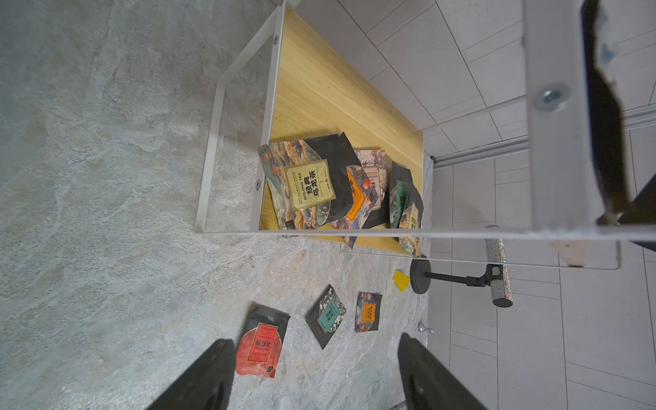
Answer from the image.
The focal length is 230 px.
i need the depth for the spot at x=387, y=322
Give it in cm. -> Approximately 58 cm
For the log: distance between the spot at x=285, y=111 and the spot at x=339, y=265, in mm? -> Approximately 332 mm
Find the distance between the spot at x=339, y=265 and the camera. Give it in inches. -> Approximately 18 in
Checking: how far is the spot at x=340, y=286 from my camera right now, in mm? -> Approximately 464 mm
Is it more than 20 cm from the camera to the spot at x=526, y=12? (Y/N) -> N
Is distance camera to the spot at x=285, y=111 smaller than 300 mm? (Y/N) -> Y
